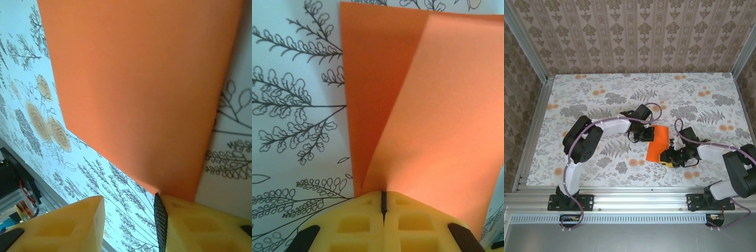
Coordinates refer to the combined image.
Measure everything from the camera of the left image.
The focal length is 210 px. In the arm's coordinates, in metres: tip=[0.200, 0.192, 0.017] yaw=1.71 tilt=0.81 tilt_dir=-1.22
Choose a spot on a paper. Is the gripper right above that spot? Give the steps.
Paper: at (138, 78)
Going straight down, the gripper lands at: (147, 190)
Error right in the image ≈ -0.006 m
Error up in the image ≈ 0.055 m
Image right, in the arm's axes = (cos(yaw), sin(yaw)) = (cos(1.71), sin(1.71)) = (-0.139, 0.990)
Image up, in the arm's axes = (-sin(yaw), cos(yaw)) = (-0.990, -0.139)
Move = error right · image right + error up · image up = -0.006 · (-0.139, 0.990) + 0.055 · (-0.990, -0.139) = (-0.054, -0.014) m
New position = tip + move = (0.200, 0.192) + (-0.054, -0.014) = (0.146, 0.178) m
Length of the move = √((-0.054)² + (-0.014)²) = 0.056 m
Lined up (within 0.02 m)? 0.056 ≥ 0.02, so no
